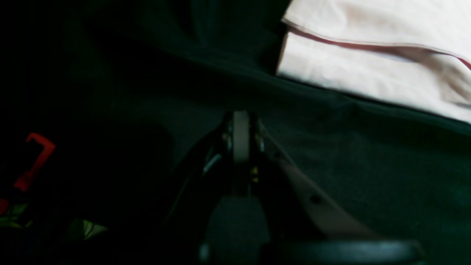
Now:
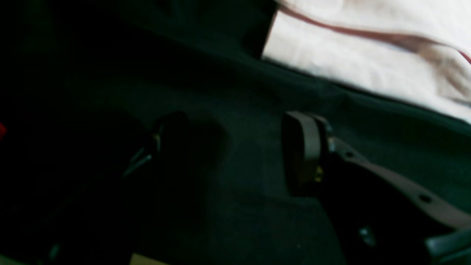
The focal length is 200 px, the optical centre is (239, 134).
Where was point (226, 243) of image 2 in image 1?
[253, 242]
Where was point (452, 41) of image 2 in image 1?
[452, 49]
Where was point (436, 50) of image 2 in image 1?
[437, 58]
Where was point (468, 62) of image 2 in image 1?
[468, 68]
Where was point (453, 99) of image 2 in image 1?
[456, 103]
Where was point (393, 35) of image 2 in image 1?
[395, 47]
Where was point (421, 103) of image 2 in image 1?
[426, 108]
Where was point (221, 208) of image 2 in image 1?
[247, 210]
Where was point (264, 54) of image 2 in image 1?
[279, 71]
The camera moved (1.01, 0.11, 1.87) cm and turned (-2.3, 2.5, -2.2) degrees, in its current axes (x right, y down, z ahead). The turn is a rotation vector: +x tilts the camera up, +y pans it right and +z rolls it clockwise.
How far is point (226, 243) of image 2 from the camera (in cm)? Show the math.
Same point in image 1: (253, 242)
Lens distortion: small
Without the rotation = (253, 242) rotated by (2.3, -2.5, 2.2) degrees = (240, 232)
Shift in x = 240 - 226 = 14 px
Pixels from centre = 240 - 239 = 1 px
Depth = (focal length · move right - pixels from centre · move ahead) / shift = (200 · 1.01 - 1 · 1.87) / 14 = (202 - 1.87) / 14 = 200.13 / 14 = 14.3 cm
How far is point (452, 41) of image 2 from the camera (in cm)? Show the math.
Same point in image 1: (452, 49)
Lens distortion: too large to triangulate
Estimated depth ≈ 15.5 cm
